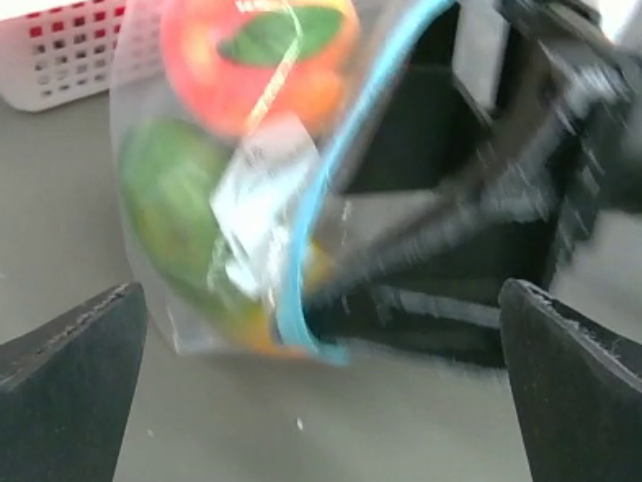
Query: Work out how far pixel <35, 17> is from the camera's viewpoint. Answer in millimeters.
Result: I'd say 287 millimeters.
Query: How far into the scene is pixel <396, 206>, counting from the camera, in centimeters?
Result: Approximately 33.1 centimeters.
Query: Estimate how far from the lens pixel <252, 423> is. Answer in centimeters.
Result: Somewhere near 29.2 centimeters.
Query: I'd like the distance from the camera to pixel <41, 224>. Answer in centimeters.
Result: 32.9 centimeters, roughly.
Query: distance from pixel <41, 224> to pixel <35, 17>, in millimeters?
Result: 104 millimeters
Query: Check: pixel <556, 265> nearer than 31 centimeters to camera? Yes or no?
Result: Yes
